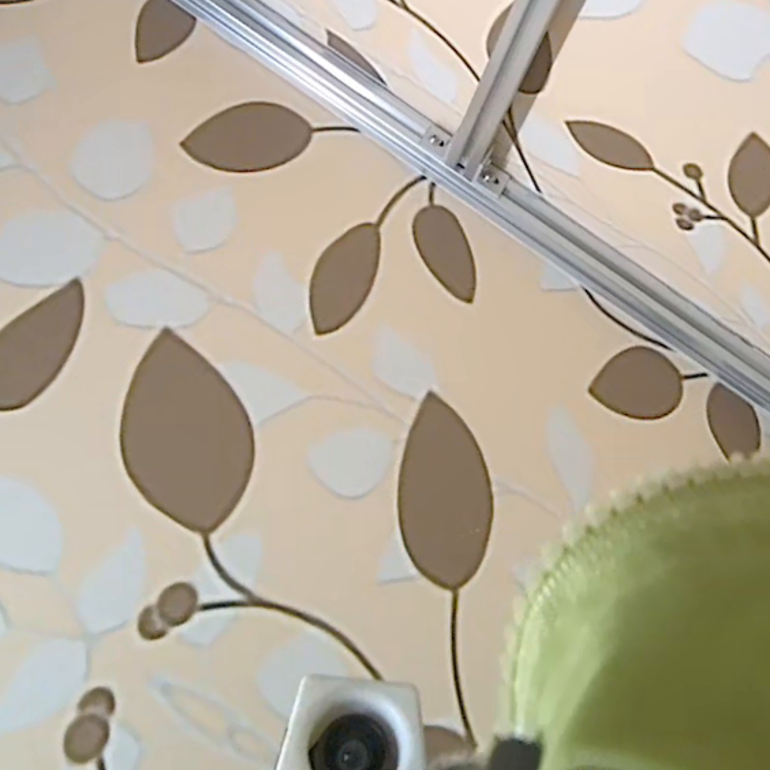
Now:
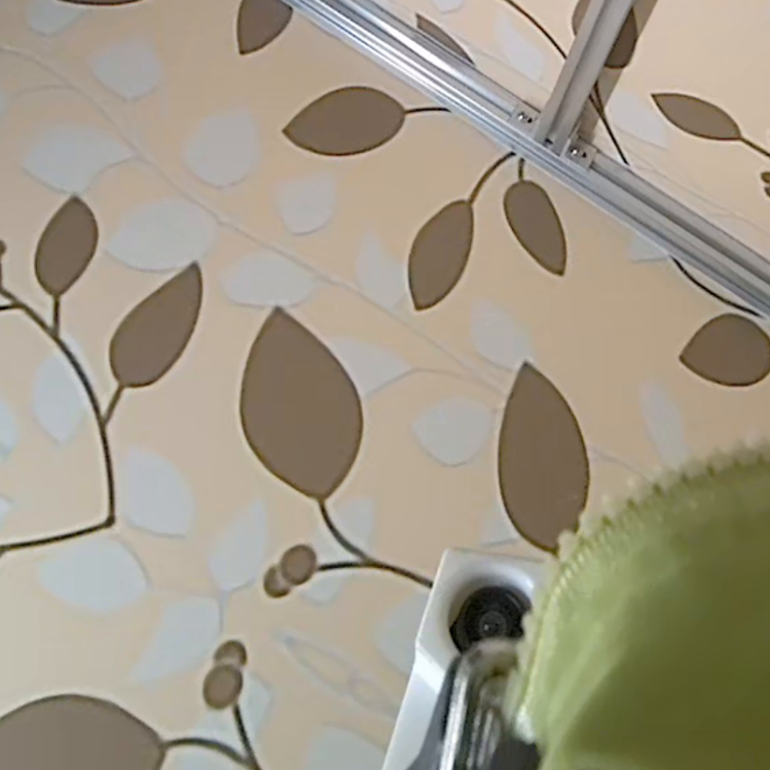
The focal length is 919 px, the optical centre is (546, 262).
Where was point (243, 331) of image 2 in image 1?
[127, 352]
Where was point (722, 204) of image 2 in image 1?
[634, 234]
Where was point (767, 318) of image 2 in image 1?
[677, 351]
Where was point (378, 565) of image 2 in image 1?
[265, 604]
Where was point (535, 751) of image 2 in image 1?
on the gripper
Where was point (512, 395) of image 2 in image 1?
[415, 425]
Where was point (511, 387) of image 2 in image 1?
[414, 416]
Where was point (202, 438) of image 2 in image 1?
[76, 467]
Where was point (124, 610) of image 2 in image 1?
out of view
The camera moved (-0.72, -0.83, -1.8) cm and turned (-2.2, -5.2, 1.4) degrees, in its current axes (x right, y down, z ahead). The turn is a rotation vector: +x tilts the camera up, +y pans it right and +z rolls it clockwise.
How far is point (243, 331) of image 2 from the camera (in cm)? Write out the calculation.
Same point in image 1: (127, 352)
Lens distortion: small
With the camera's turn undone = (127, 352) rotated by (2.2, 5.2, -1.4) degrees = (227, 323)
Parallax in x = 227 - 243 = -16 px
Pixels from centre = 227 - 546 = -319 px
Depth = (focal length * move right - pixels from centre * move ahead) / parallax = (919 * (-0.72) - (-319) * (-1.8)) / (-16) = (-661.68 - 574.2) / (-16) = -1235.88 / (-16) = 77.2 cm
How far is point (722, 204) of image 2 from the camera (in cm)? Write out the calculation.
Same point in image 1: (634, 234)
Lens distortion: small
With the camera's turn undone = (634, 234) rotated by (2.2, 5.2, -1.4) degrees = (718, 195)
Parallax in y = 195 - 204 = -9 px, too small to triangulate
Estimated depth: about 86.5 cm
